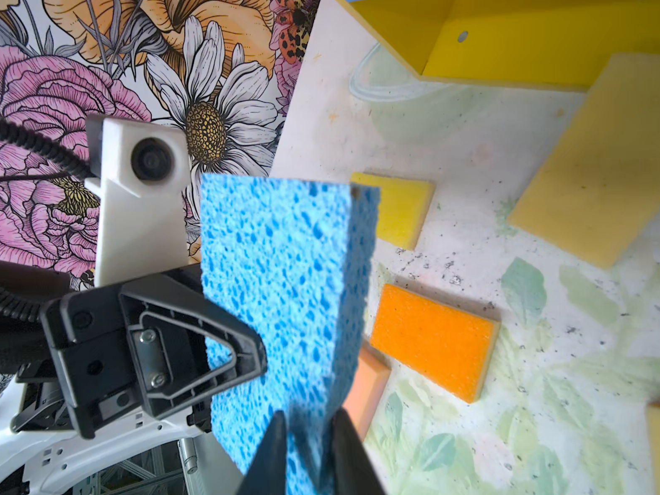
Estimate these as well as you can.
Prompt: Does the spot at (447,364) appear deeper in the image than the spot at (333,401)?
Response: yes

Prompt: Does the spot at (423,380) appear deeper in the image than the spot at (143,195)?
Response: yes

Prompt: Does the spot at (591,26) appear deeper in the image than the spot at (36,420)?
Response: yes

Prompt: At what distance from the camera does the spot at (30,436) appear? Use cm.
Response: 20.7 centimetres

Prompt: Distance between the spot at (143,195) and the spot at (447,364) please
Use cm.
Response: 26.9 centimetres

